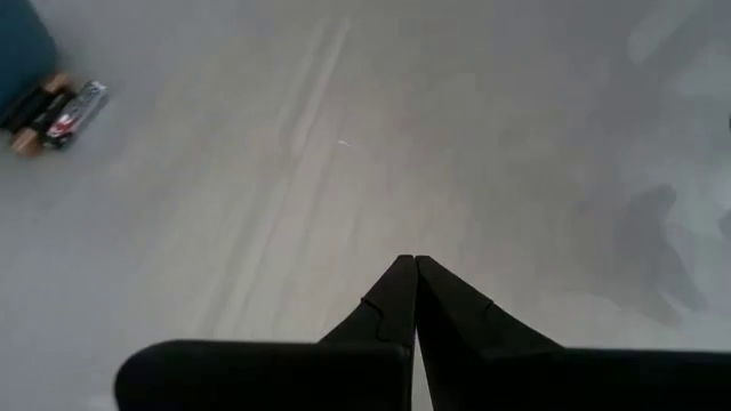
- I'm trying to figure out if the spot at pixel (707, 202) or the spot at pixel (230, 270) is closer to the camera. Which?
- the spot at pixel (230, 270)
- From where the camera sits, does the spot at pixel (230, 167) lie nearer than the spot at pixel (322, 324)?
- no
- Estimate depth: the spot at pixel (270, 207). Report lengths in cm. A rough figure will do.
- about 19 centimeters
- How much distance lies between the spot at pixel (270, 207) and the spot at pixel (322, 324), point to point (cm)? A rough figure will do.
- about 7 centimeters
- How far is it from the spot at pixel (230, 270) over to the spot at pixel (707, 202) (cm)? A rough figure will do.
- about 28 centimeters
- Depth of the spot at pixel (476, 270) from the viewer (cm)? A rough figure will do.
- about 19 centimeters
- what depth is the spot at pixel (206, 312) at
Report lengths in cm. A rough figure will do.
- about 17 centimeters
